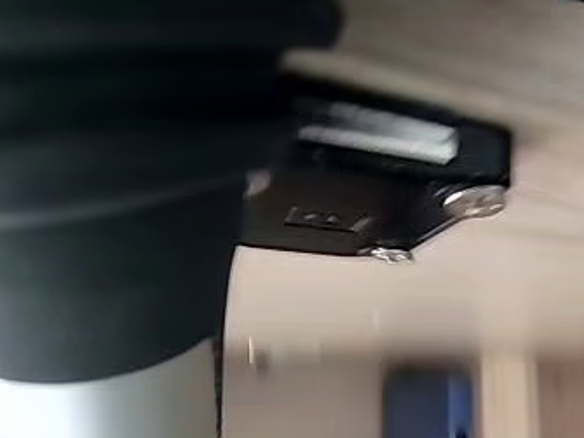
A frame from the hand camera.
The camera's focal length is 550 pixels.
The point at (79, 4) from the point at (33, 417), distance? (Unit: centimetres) Looks like 4.4 centimetres.
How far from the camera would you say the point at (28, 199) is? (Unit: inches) Roughly 2.0 inches from the viewpoint.
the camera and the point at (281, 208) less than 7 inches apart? Yes.
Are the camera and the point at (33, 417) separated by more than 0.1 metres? No.
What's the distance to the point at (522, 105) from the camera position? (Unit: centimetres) 6.1 centimetres from the camera.
